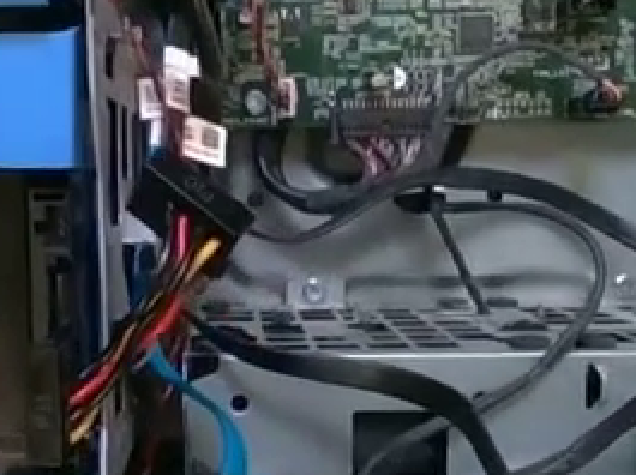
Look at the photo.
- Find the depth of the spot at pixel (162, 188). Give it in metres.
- 0.181 m
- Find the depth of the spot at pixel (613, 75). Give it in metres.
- 0.333 m
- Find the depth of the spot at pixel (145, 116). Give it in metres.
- 0.265 m
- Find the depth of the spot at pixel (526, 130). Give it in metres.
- 0.340 m
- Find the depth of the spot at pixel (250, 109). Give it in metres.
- 0.318 m
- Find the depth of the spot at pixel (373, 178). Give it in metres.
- 0.315 m
